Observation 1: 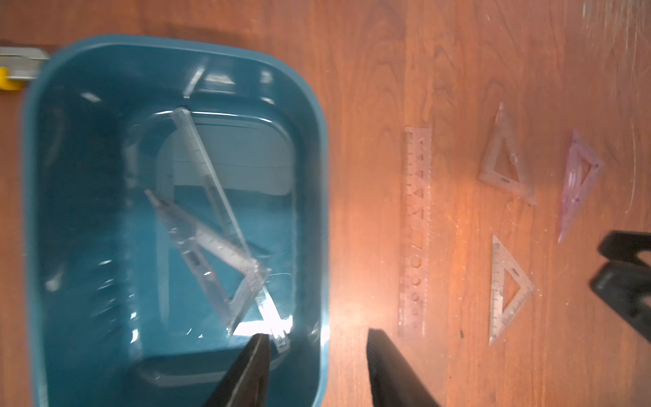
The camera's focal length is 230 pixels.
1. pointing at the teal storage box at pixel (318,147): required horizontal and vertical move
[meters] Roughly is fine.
left by 0.00, then up by 0.05
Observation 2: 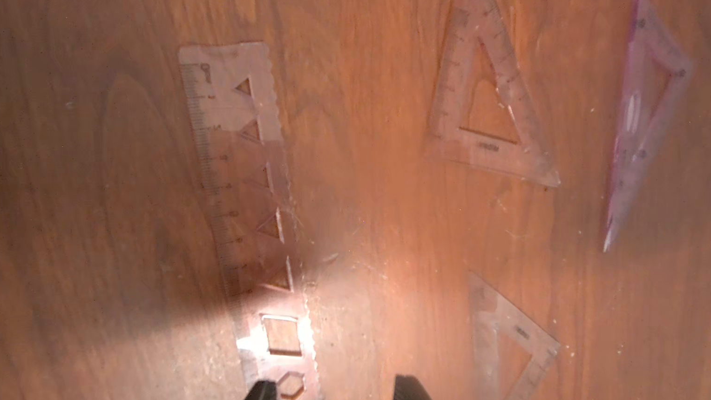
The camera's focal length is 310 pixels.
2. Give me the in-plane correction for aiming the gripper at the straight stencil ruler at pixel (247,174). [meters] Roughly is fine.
left by 0.04, then up by 0.04
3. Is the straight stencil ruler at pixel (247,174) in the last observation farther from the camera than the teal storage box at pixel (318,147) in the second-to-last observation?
no
